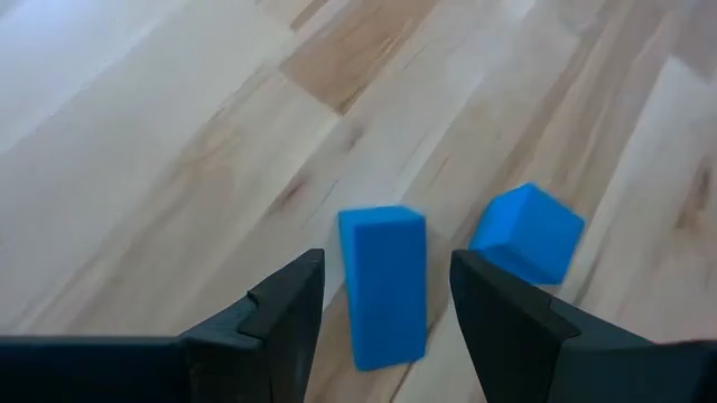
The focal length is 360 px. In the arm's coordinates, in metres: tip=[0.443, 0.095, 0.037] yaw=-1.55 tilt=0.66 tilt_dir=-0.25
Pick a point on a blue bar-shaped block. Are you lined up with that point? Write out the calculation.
Blue bar-shaped block: pixel (382, 284)
Spot straight below the gripper: (372, 277)
Offset right in the image ≈ 0.005 m
Offset up in the image ≈ -0.003 m
Image right, in the arm's axes = (cos(yaw), sin(yaw)) = (cos(-1.55), sin(-1.55)) = (0.021, -1.000)
Image up, in the arm's axes = (-sin(yaw), cos(yaw)) = (1.000, 0.021)
Move = offset right * image right + offset up * image up = 0.005 * (0.021, -1.000) + (-0.003) * (1.000, 0.021) = (-0.003, -0.005) m
New position = tip + move = (0.443, 0.095) + (-0.003, -0.005) = (0.440, 0.090) m
Length of the move = sqrt((-0.003)^2 + (-0.005)^2) = 0.006 m
Lined up (within 0.02 m)? 0.006 < 0.02, so yes
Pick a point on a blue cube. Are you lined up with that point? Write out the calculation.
Blue cube: pixel (527, 233)
Spot straight below the gripper: (372, 277)
Offset right in the image ≈ 0.060 m
Offset up in the image ≈ 0.017 m
Image right, in the arm's axes = (cos(yaw), sin(yaw)) = (cos(-1.55), sin(-1.55)) = (0.021, -1.000)
Image up, in the arm's axes = (-sin(yaw), cos(yaw)) = (1.000, 0.021)
Move = offset right * image right + offset up * image up = 0.060 * (0.021, -1.000) + 0.017 * (1.000, 0.021) = (0.018, -0.060) m
New position = tip + move = (0.443, 0.095) + (0.018, -0.060) = (0.461, 0.035) m
Length of the move = sqrt(0.018^2 + (-0.060)^2) = 0.063 m
Lined up (within 0.02 m)? 0.063 >= 0.02, so no
